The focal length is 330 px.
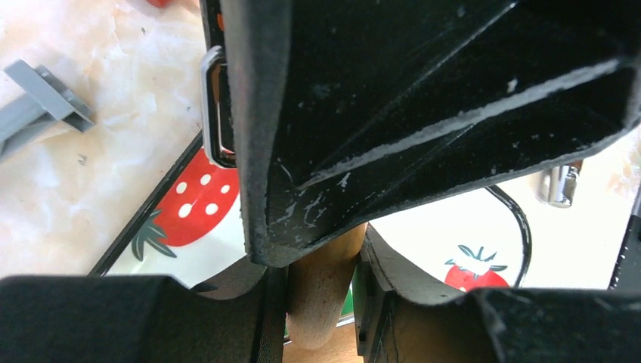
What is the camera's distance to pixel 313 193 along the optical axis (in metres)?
0.06

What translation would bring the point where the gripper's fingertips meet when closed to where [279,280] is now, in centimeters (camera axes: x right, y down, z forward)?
(-1.1, 0.5, -7.0)

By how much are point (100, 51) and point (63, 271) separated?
0.13 meters

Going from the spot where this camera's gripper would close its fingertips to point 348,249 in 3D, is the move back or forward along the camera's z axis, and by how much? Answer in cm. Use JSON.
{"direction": "back", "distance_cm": 4.3}

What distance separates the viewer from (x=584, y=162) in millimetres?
328

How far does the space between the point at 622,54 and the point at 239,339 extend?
67 mm

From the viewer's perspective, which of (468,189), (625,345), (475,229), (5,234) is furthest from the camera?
(475,229)

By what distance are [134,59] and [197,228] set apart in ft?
0.36

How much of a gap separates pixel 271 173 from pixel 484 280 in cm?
27.6

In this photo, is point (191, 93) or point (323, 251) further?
point (191, 93)

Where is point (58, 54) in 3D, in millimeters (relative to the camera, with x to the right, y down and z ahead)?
(-154, -73, 185)

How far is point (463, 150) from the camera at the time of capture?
64 millimetres

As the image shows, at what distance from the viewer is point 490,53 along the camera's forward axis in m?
0.05

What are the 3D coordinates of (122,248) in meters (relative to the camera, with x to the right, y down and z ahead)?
(-0.114, 0.037, 0.181)

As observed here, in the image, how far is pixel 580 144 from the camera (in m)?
0.06

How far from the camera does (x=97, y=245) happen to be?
185 millimetres

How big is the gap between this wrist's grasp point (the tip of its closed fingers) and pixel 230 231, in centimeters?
8.6

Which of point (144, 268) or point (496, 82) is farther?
point (144, 268)

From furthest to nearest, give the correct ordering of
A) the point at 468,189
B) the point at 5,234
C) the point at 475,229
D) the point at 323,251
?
the point at 475,229
the point at 5,234
the point at 323,251
the point at 468,189

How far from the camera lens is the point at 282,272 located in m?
0.09

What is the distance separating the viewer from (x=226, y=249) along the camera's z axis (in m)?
0.21

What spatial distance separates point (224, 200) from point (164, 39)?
4.28 inches

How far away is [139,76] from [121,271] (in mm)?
118

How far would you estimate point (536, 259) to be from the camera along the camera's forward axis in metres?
0.30

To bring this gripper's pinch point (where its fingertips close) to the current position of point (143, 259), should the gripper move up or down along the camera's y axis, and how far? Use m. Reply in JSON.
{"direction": "down", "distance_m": 0.027}

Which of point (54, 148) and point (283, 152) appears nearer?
point (283, 152)

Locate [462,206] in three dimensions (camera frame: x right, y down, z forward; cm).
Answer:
(11.4, 2.1, 27.2)
